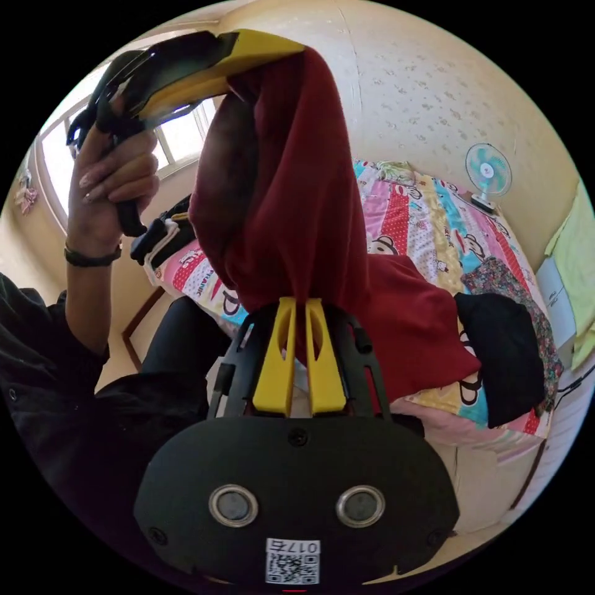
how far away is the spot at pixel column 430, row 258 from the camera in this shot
0.516 metres
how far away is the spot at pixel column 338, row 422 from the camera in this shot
0.048 metres
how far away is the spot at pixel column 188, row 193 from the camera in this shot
1.423 metres
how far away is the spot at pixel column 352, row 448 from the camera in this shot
0.040 metres
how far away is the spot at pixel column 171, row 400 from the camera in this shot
0.345 metres
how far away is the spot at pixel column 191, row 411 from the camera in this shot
0.360 metres
